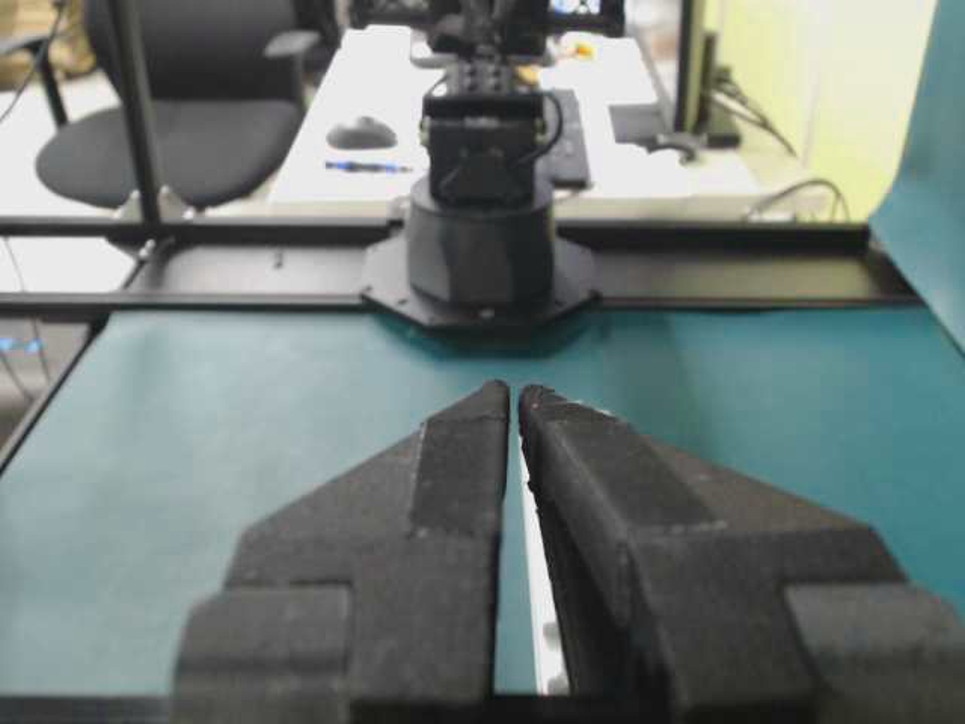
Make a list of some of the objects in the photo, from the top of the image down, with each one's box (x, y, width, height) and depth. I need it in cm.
- black office chair: [36, 0, 284, 208], 218.7 cm
- black keyboard: [547, 90, 44, 100], 117.2 cm
- computer mouse: [327, 116, 71, 33], 124.4 cm

